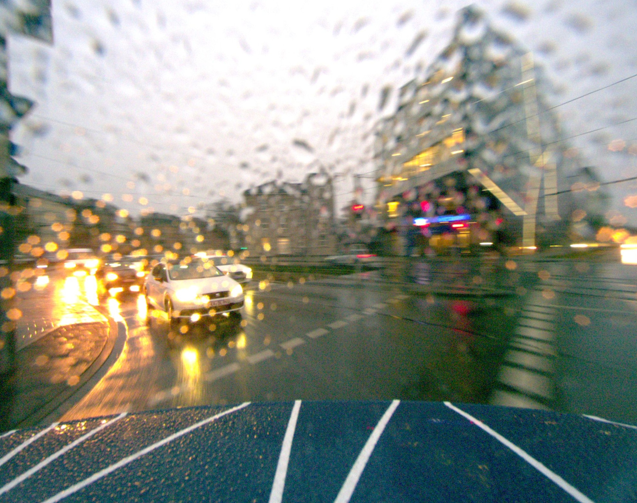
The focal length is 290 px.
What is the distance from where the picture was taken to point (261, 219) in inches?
2144

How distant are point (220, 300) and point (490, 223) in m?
40.8

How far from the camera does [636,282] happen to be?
11524mm

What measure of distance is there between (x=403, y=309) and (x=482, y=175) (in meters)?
24.3

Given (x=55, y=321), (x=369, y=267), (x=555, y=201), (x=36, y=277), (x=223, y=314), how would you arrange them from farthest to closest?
(x=555, y=201), (x=36, y=277), (x=369, y=267), (x=55, y=321), (x=223, y=314)

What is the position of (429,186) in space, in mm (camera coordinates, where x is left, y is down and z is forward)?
(-12538, -7492, 34540)

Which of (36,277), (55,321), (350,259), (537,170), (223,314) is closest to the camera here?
(223,314)

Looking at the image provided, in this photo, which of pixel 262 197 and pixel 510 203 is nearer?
pixel 510 203

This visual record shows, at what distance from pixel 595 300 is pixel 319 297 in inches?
295

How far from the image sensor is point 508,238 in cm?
3257

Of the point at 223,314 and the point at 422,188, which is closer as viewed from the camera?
the point at 223,314

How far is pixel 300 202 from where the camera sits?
5594cm

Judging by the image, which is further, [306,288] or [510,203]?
[510,203]

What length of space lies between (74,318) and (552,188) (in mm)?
64024

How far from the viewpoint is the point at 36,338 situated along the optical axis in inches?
224

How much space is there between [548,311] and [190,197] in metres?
21.3

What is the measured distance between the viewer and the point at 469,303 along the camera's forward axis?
823cm

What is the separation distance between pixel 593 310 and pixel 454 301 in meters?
2.77

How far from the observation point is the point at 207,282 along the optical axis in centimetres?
649

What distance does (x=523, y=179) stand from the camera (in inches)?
1470

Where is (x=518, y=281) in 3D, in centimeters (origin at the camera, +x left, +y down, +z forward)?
(-791, 121, 1221)

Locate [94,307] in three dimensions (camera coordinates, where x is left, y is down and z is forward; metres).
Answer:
(7.73, 1.94, 9.41)

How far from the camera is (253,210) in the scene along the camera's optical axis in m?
54.3
